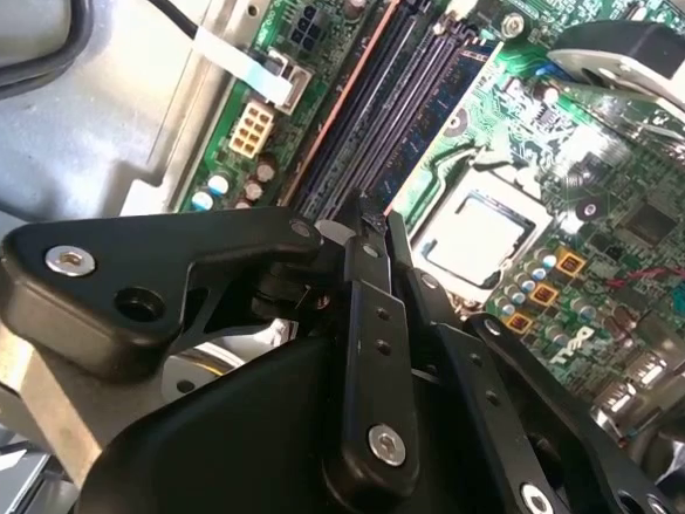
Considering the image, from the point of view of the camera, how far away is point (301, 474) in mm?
62

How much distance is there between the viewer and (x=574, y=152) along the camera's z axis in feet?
0.616

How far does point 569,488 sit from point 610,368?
0.188 metres

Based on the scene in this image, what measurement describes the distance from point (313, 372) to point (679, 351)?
218 millimetres

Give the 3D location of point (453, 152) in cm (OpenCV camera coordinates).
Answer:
(4.5, -4.2, 18.6)

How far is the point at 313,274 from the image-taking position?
113mm

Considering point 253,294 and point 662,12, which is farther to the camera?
point 662,12

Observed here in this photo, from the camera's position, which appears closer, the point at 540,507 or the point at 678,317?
the point at 540,507

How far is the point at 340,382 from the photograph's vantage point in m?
0.075

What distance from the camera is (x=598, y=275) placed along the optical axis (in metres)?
0.215

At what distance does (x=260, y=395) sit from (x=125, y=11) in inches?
6.68

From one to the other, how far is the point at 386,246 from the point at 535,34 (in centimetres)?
10.0

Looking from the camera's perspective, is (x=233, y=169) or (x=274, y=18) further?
(x=233, y=169)

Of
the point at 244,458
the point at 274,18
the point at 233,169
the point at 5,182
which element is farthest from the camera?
the point at 5,182

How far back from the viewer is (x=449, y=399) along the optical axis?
0.086 metres

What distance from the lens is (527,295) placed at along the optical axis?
21.4cm

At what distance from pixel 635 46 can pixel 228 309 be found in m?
0.116

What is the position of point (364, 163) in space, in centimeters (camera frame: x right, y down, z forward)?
(0.9, -3.6, 17.8)

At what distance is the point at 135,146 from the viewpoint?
199mm

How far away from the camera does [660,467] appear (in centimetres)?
18.3

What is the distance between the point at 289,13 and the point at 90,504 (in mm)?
159

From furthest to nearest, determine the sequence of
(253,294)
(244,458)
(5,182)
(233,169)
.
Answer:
(5,182), (233,169), (253,294), (244,458)

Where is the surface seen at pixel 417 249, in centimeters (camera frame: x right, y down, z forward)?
(3.3, -0.3, 20.2)
